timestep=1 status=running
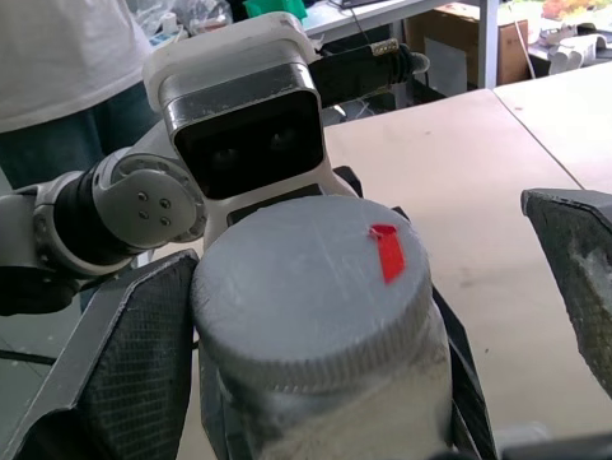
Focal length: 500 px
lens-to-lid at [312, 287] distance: 3 inches.
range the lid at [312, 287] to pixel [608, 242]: 2 inches.
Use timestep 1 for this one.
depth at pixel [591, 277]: 3 inches.
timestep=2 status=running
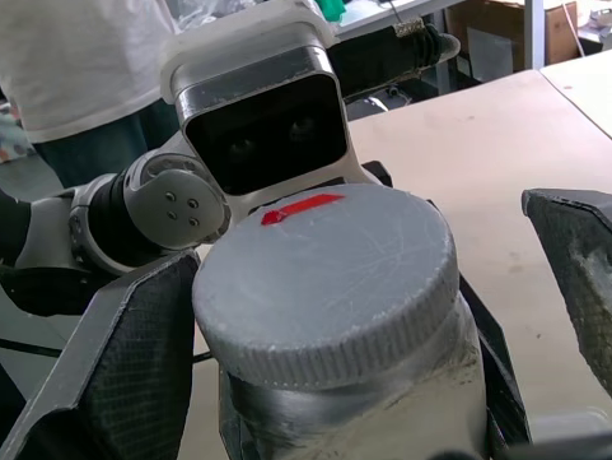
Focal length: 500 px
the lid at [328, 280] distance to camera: 3 inches.
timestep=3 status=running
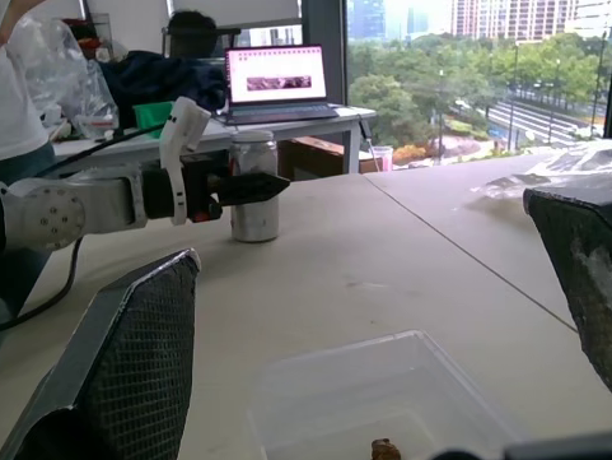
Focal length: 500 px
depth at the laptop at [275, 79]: 64 inches.
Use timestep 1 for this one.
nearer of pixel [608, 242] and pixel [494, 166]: Pixel [608, 242].
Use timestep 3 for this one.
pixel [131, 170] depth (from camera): 18 inches.
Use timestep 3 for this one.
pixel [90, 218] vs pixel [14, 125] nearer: Pixel [90, 218].
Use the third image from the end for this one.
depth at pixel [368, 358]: 3 inches.
